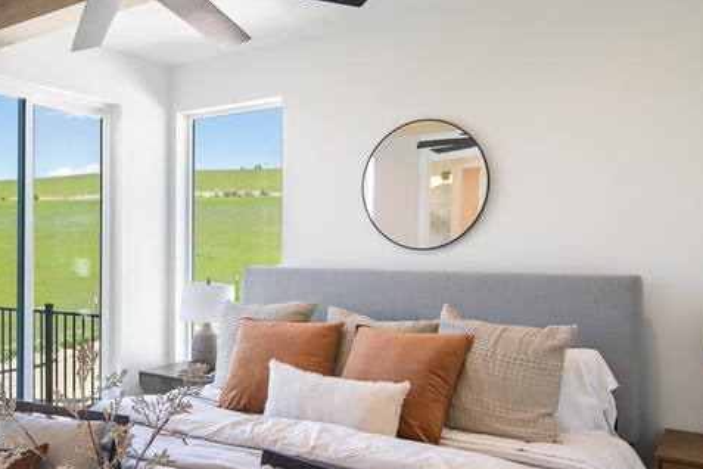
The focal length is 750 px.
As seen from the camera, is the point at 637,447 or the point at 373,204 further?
the point at 373,204

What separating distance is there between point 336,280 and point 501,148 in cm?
109

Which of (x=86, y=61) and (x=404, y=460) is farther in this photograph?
(x=86, y=61)

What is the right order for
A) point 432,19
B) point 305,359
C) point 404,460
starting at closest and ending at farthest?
1. point 404,460
2. point 305,359
3. point 432,19

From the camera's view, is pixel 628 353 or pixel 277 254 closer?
pixel 628 353

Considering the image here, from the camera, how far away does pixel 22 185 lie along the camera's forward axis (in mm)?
4014

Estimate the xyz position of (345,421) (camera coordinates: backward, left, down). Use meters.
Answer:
(-2.94, 0.04, 0.72)

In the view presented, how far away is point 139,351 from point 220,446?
218 centimetres

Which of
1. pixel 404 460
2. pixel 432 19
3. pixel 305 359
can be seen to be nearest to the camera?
pixel 404 460

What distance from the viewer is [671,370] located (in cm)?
356

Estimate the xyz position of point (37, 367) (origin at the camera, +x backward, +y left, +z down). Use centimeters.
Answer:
(-410, 182, 78)

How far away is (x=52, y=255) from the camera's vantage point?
4.22m

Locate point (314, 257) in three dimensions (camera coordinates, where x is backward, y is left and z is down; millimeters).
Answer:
(-4456, 235, 133)

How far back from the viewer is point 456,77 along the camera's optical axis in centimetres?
404

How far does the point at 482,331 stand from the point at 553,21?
1.56 meters

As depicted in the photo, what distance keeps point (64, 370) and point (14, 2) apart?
7.07 feet

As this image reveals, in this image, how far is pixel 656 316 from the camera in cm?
359

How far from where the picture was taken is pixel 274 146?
15.5ft

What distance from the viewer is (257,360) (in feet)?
11.3

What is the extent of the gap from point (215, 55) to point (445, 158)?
1.69 meters

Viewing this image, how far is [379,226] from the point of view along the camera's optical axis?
4.24m

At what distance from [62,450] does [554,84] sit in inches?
110

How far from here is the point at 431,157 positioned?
4094 millimetres
